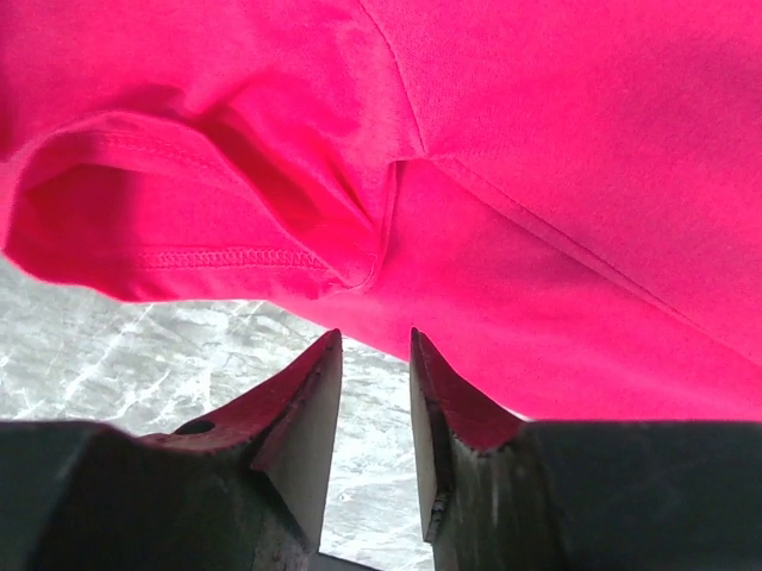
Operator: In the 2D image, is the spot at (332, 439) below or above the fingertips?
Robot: Below
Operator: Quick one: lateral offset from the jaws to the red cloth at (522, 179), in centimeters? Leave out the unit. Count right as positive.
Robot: 5.1
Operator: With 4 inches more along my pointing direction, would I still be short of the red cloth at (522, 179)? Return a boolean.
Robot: False
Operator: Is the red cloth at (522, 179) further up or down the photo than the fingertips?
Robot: Up
